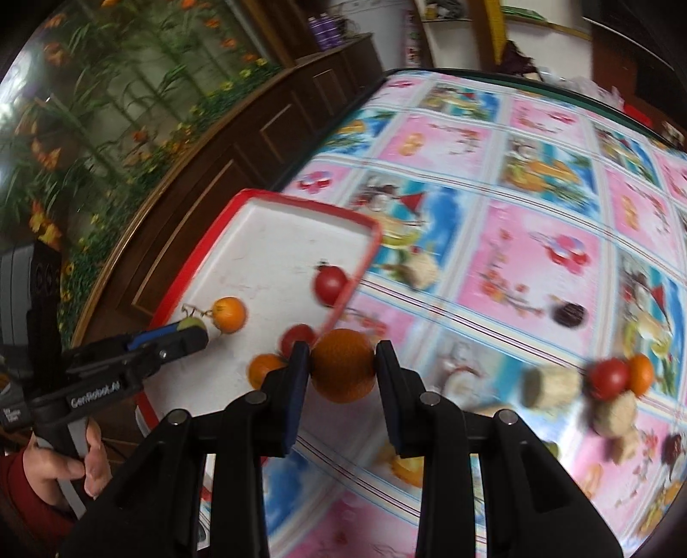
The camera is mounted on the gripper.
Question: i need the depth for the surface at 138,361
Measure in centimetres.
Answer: 11.1 centimetres

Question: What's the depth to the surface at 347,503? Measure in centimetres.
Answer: 14.4 centimetres

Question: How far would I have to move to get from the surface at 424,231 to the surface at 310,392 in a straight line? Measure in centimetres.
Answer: 17.2 centimetres

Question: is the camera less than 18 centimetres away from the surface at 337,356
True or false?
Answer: true

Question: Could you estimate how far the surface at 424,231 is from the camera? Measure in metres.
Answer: 0.231 metres

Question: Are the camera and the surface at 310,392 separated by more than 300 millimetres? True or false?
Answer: false

